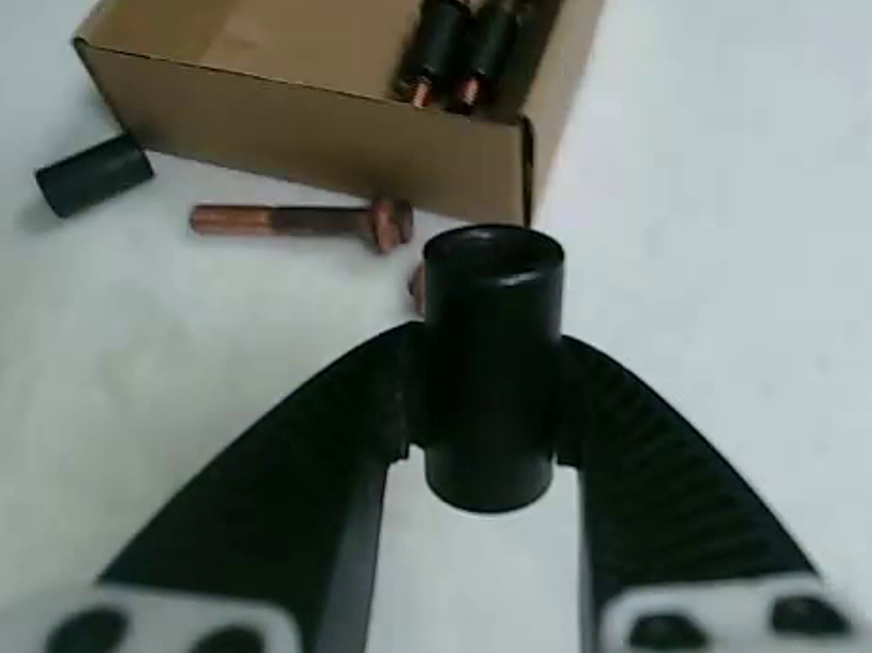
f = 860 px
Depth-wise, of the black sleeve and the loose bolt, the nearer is the black sleeve.
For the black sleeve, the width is 19 mm.
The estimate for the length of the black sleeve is 44 mm.
